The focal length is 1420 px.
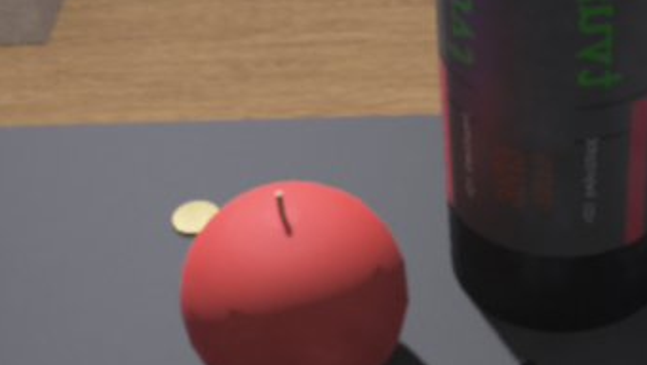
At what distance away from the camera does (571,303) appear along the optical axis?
52.0 cm

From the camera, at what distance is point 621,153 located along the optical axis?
0.48 meters

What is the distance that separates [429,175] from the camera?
0.61 meters

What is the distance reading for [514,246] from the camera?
508mm

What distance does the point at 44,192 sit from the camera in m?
0.63

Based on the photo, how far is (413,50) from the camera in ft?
5.72

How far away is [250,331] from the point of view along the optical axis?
0.47 m

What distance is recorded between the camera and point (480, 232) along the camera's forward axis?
0.52m
